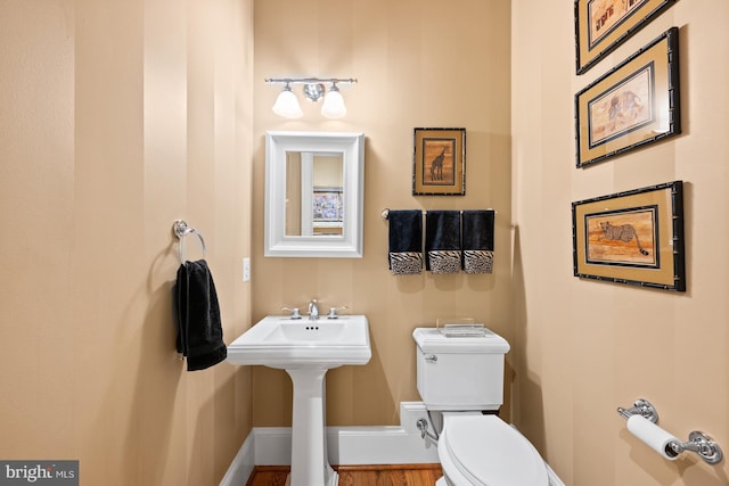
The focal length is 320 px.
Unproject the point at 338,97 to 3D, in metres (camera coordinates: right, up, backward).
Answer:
(-0.14, 0.81, -1.79)

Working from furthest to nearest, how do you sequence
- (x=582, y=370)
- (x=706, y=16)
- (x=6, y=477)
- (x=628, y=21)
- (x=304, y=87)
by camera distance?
(x=304, y=87) → (x=582, y=370) → (x=628, y=21) → (x=706, y=16) → (x=6, y=477)

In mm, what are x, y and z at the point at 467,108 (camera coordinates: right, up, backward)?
(607, 791, -1902)

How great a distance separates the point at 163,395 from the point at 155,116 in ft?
2.93

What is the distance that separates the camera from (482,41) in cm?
190

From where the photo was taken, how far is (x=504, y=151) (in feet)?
6.27

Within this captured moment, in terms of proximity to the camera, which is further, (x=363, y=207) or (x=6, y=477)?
(x=363, y=207)

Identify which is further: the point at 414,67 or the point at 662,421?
the point at 414,67

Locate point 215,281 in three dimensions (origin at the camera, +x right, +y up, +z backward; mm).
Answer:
(-647, -169, -1406)

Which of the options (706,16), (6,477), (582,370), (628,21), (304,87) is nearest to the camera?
(6,477)

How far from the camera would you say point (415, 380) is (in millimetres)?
1881

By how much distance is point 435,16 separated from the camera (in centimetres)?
190

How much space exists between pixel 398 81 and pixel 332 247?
1.05m

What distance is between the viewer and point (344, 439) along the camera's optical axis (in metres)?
1.86

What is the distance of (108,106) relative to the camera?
84cm

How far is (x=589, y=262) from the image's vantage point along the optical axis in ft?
4.20

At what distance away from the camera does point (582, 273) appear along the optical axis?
1.32 metres

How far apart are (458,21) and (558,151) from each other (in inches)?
40.8

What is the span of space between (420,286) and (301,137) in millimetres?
1106

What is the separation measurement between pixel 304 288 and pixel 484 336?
1.03 metres

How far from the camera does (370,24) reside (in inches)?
74.6

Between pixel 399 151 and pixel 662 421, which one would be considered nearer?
pixel 662 421

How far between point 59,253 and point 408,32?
1.97 meters
